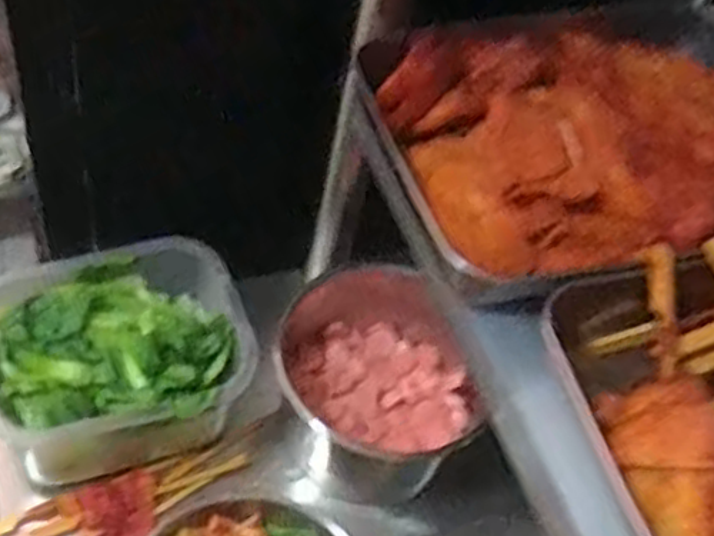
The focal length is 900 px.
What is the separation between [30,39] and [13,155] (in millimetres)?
885

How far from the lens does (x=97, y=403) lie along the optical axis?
599mm

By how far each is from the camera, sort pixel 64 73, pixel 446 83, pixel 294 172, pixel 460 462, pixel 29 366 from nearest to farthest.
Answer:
pixel 446 83 < pixel 29 366 < pixel 460 462 < pixel 64 73 < pixel 294 172

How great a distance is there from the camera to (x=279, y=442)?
0.691 metres

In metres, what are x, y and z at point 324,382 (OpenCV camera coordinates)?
(-0.026, 0.087, 0.700)

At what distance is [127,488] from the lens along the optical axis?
0.644 metres

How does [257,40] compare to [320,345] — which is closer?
[320,345]

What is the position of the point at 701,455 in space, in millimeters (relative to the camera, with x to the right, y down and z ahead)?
(142, 78, 407)

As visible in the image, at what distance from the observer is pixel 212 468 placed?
673 millimetres

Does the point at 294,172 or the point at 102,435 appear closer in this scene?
the point at 102,435

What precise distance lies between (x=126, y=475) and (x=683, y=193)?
1.354 ft

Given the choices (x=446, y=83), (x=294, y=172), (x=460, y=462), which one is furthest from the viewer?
(x=294, y=172)

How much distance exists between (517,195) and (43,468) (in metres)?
0.366

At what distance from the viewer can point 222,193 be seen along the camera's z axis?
38.45 inches

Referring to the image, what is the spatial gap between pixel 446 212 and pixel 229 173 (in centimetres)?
50.3

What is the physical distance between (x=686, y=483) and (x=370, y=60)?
11.98 inches

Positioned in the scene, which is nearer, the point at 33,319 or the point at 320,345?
the point at 33,319

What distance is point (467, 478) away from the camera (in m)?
0.696

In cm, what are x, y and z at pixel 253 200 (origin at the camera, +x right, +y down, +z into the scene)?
(-11.6, -7.5, 100.0)

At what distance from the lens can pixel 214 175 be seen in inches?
37.49

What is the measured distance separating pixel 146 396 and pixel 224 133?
15.33 inches

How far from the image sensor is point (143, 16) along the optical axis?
74.7cm

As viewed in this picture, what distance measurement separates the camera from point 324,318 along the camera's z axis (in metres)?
0.703
